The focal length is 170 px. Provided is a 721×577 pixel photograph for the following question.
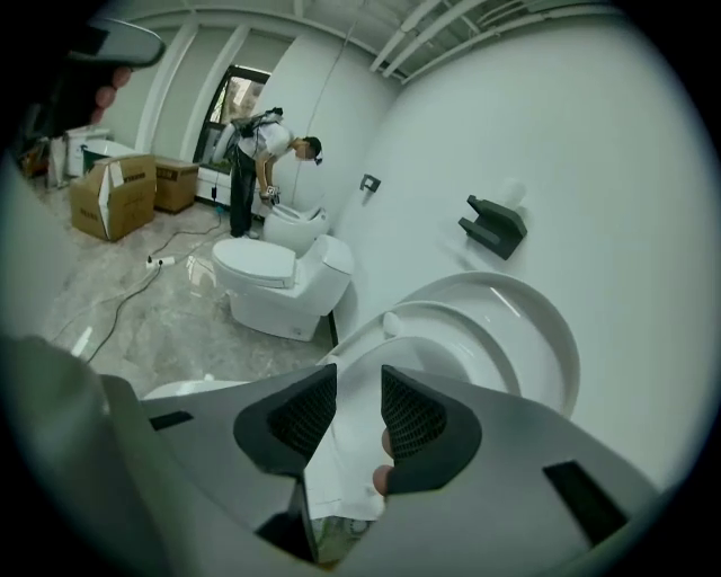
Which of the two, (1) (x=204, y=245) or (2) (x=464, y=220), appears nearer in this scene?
(2) (x=464, y=220)

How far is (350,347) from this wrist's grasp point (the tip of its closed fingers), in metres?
0.284

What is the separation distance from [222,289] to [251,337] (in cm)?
45.1

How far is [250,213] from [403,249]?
1.630 metres

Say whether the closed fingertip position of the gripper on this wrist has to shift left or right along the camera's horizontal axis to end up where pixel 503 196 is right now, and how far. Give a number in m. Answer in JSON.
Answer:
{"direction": "right", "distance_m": 0.365}

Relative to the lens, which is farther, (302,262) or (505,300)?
(302,262)

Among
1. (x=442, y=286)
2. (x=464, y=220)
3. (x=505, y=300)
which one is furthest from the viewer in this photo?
(x=464, y=220)

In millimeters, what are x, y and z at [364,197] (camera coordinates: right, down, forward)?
(28, -744, 1368)

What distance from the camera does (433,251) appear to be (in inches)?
23.75

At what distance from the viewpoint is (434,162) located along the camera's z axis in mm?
684

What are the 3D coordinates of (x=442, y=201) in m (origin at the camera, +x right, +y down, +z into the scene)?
(0.326, -0.335, 0.607)

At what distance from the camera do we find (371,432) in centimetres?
30.3

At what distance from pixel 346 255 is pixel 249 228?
4.579 feet

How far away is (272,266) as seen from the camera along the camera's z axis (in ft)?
2.588

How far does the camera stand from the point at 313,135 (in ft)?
5.172

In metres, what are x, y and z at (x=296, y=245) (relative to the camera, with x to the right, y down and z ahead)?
(-0.628, -0.383, 1.579)

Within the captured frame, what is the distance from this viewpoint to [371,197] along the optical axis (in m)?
1.240

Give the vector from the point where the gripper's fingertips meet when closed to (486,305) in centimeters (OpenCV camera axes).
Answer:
(21.3, -1.7, 13.7)

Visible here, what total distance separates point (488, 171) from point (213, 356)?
56.24 inches

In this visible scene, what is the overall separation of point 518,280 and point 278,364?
1.061m

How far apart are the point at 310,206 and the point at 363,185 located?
110.9 cm

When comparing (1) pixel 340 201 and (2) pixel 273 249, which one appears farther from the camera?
(1) pixel 340 201

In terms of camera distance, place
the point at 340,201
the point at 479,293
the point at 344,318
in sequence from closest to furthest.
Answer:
the point at 479,293 → the point at 344,318 → the point at 340,201

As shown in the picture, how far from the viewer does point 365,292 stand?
3.136 ft

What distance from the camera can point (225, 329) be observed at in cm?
82.1

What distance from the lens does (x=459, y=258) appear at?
500mm

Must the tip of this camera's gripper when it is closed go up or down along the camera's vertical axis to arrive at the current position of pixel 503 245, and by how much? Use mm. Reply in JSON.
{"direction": "up", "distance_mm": 155}
